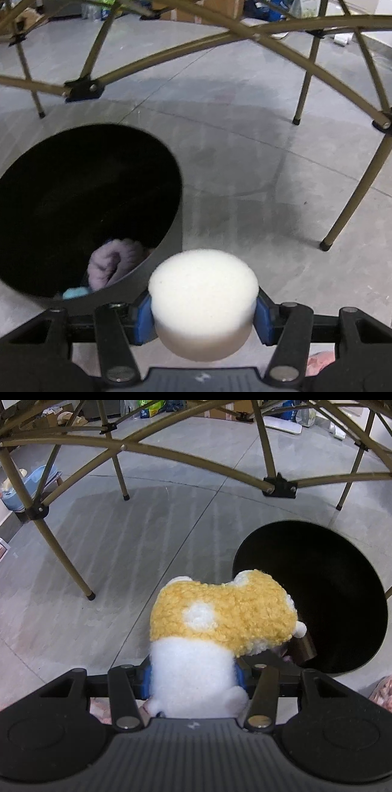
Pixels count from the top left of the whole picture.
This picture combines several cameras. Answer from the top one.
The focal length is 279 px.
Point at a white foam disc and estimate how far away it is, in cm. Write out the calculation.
Location: (204, 301)
Edges: (152, 314), (257, 295)
Apparent span = sqrt((257 - 152)**2 + (314 - 295)**2) = 107 px
Actual span ~ 4.6 cm
Distance from the camera = focal length * actual span / apparent span = 279 * 4.6 / 107 = 12.0 cm
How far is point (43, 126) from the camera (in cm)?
73.9
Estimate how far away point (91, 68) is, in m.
0.303
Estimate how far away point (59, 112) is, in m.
0.782
